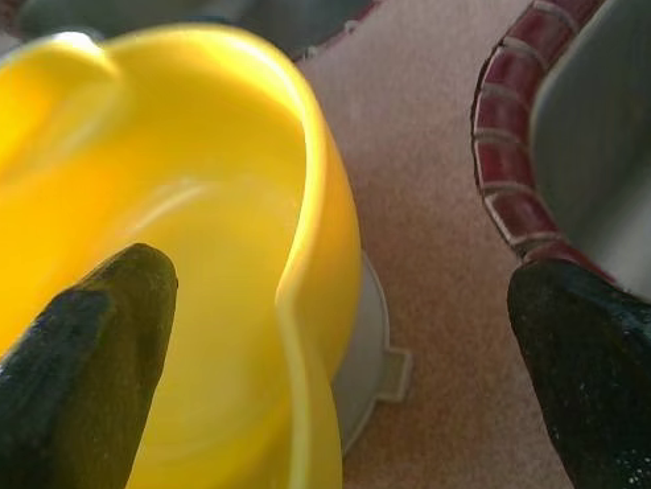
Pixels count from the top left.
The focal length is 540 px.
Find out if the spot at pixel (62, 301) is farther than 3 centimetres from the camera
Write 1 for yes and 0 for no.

1

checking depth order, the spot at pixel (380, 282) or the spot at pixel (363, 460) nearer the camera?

The spot at pixel (363, 460).

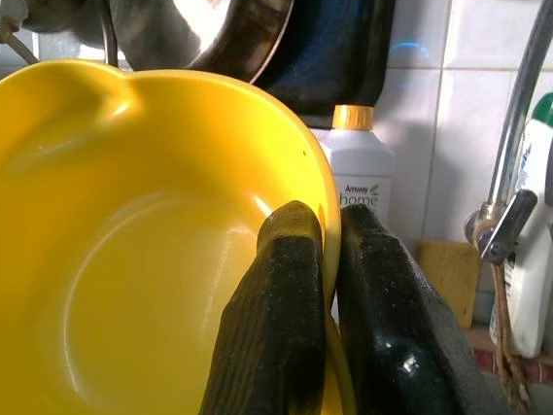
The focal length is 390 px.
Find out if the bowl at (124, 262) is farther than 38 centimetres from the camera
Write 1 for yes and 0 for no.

0

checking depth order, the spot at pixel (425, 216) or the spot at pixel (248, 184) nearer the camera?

The spot at pixel (248, 184).

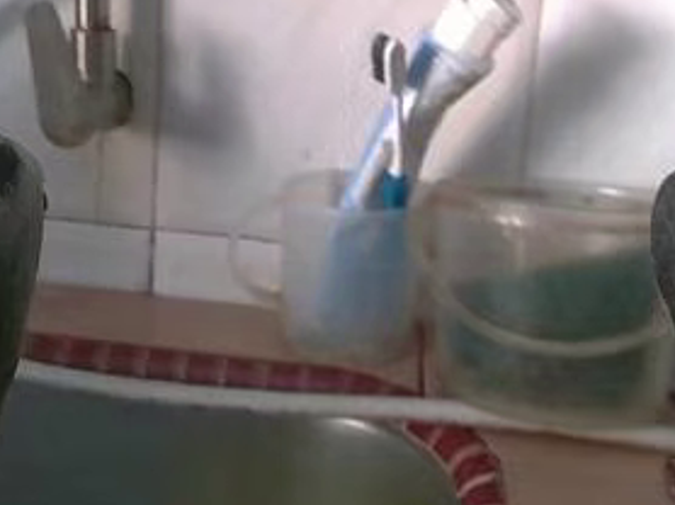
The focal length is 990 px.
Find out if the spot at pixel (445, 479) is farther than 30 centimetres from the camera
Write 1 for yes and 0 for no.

1

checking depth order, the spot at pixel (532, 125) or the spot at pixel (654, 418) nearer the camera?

The spot at pixel (654, 418).

